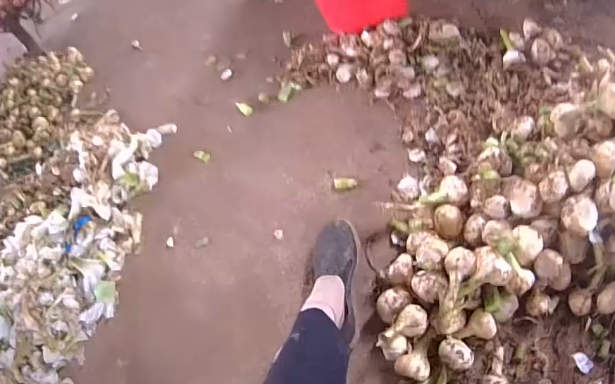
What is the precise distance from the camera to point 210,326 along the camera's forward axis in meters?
0.84

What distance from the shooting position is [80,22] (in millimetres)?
1754

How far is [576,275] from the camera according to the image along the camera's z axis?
64.5 cm

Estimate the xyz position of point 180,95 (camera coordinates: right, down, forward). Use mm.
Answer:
(-366, -284, 1203)

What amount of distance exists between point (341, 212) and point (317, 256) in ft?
0.41

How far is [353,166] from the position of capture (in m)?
0.91

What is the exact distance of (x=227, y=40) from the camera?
1279mm

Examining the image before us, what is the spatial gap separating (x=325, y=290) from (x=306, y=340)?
145mm

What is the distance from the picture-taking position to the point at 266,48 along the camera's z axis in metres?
1.20

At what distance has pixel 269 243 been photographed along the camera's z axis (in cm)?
88.2

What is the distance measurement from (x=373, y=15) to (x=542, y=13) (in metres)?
0.48

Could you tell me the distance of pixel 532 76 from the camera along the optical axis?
86.6cm

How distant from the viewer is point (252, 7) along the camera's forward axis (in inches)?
53.44

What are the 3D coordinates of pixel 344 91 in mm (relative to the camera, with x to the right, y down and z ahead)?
(90, -243, 1029)

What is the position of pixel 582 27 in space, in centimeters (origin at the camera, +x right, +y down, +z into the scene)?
(74.6, -45.4, 93.6)
